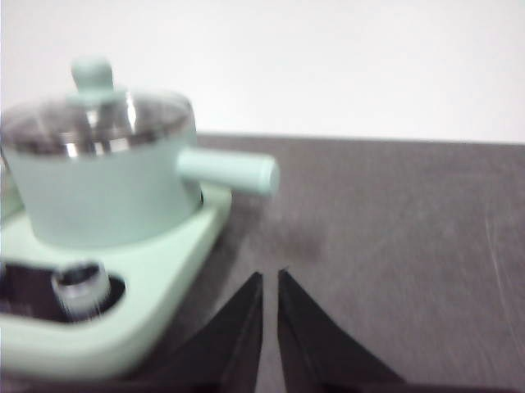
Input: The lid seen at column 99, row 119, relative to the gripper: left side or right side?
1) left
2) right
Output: 1
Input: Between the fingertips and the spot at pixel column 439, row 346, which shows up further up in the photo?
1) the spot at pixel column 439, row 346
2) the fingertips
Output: 2
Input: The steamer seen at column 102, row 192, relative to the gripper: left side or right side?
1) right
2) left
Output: 2
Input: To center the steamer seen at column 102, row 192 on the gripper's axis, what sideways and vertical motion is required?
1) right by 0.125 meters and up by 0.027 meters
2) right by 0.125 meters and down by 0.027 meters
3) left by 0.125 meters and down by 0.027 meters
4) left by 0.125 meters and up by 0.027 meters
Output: 3
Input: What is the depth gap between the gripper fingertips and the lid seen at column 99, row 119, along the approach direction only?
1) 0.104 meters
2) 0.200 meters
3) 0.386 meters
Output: 2
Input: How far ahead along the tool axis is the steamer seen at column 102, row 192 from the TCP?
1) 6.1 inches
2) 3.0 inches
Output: 1
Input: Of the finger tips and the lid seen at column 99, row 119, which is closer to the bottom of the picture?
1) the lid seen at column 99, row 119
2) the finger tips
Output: 2
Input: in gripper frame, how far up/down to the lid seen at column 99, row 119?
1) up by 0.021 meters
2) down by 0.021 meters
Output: 1
